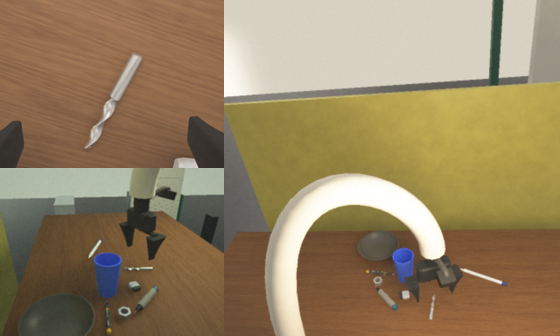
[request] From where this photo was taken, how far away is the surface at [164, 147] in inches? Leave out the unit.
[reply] 9.2
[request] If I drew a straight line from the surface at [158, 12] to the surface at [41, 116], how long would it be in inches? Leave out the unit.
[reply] 4.7
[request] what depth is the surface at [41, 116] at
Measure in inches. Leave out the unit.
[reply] 8.6
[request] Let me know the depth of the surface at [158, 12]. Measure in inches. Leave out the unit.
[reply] 7.8
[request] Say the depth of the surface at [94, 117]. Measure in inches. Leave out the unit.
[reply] 8.7
